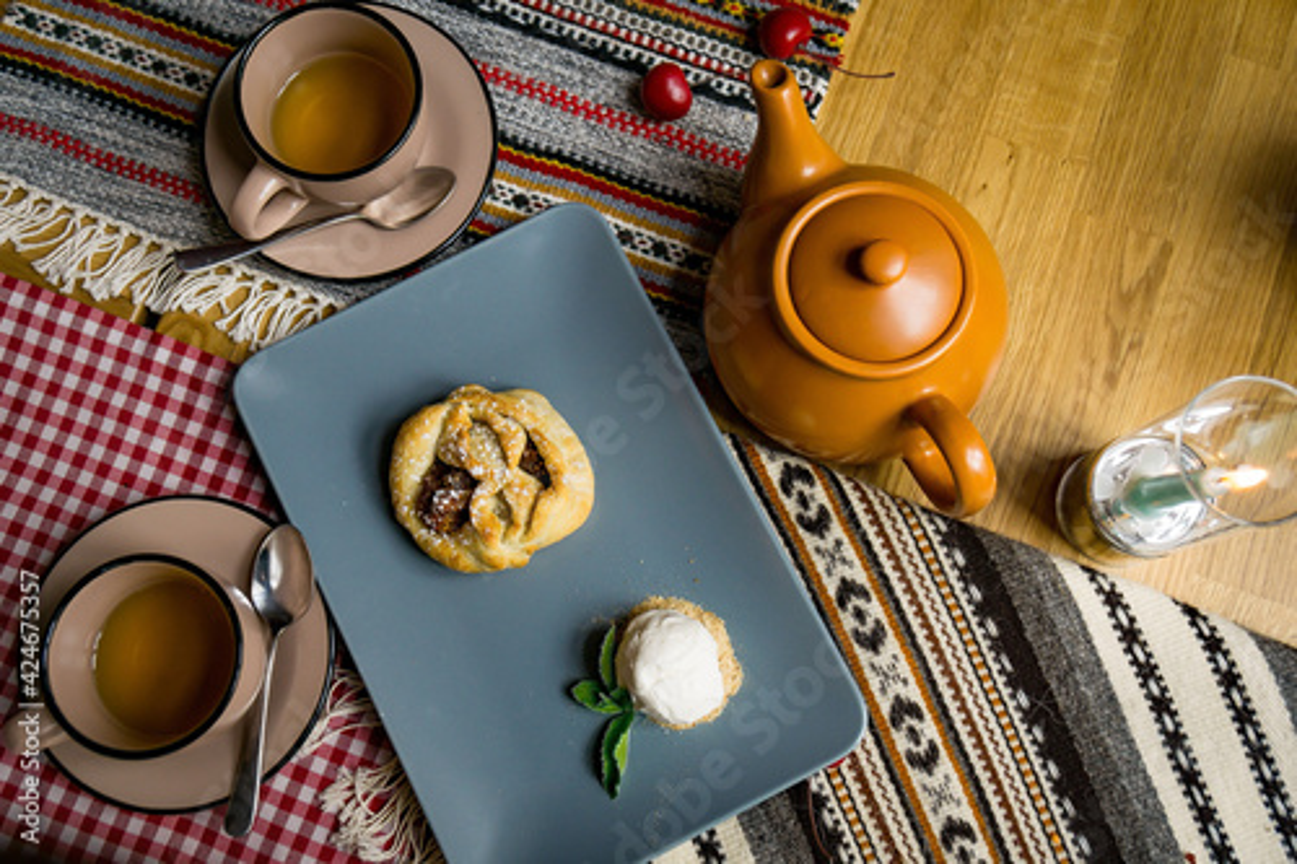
Prompt: width of the beige saucer at pixel (229, 564)? Answer in cm. Round it. Write numbers in words.
Response: Fifteen centimetres.

Prompt: The mint leaf garnish at pixel (610, 707) — how long is it? Answer in cm. Round it. Write numbers in words.
Response: Eight centimetres.

Prompt: What is the real-world size of the spoon on saucer at pixel (278, 613) at its longest? Answer in cm. Round it. Write numbers in words.
Response: Fifteen centimetres.

Prompt: Looking at the picture, what's the actual width of the orange ceramic teapot? Answer in cm. Round it. Write numbers in words.
Response: Thirteen centimetres.

Prompt: will need to grip the mint leaf garnish at pixel (610, 707), how wide is it
Answer in cm. Round it. Write numbers in words.
Response: Three centimetres.

Prompt: For my lab report, what is the width of the teapot lid? Answer in cm. Round it. Write numbers in words.
Response: Eight centimetres.

